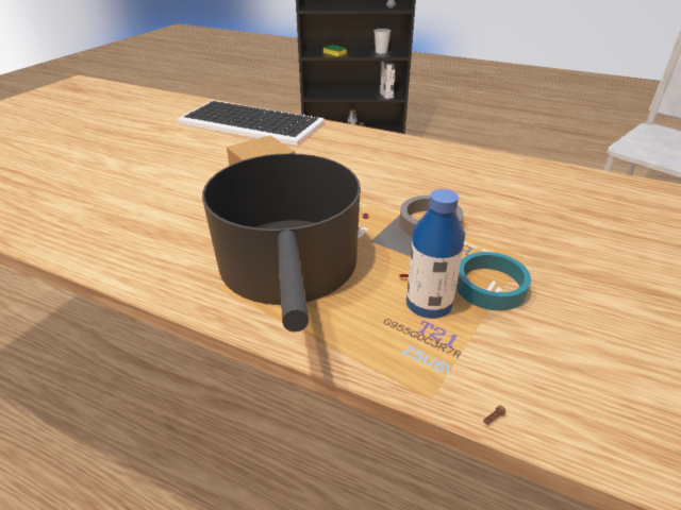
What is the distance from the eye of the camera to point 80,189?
0.848 m

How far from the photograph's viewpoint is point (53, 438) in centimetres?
143.0

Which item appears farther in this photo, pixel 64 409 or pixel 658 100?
pixel 658 100

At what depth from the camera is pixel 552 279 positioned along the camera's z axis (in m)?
0.646

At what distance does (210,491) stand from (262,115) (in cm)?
99.1

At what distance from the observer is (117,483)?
4.327 ft

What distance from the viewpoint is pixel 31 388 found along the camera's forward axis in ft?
5.168

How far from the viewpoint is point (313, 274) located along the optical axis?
1.931ft

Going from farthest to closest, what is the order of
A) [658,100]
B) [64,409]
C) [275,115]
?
[658,100] → [64,409] → [275,115]

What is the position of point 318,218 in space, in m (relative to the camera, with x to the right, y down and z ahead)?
(-0.034, -0.057, 0.745)

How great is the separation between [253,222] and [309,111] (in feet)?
6.926

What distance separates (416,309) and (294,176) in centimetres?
27.4

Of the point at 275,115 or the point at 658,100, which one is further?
the point at 658,100

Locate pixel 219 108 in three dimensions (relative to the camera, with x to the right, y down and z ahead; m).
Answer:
(-0.279, -0.338, 1.117)

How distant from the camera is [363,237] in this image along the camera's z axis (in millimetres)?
727

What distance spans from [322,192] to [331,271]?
16.0cm

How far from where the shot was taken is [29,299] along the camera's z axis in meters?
1.923
